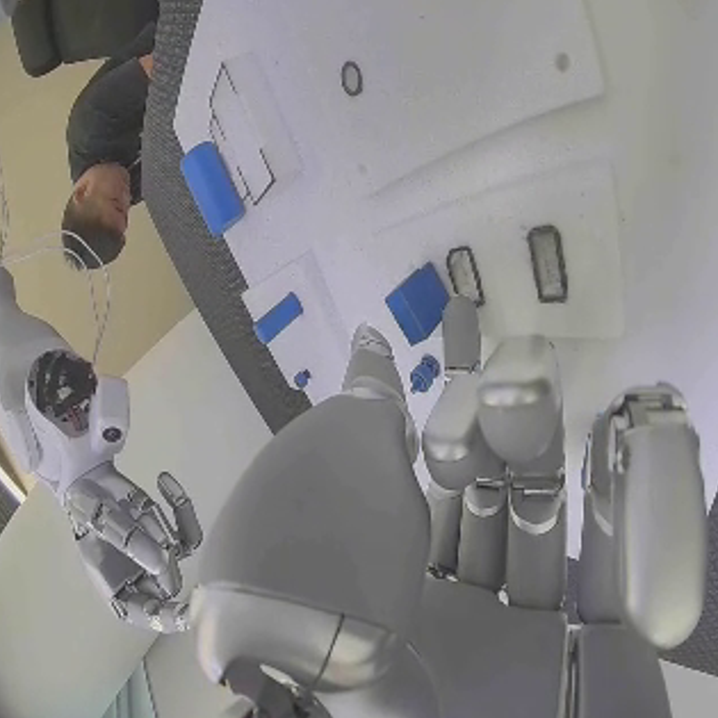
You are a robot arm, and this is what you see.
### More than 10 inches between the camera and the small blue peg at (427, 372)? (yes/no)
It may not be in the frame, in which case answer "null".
No.

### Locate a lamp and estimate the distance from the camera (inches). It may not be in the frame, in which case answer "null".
null

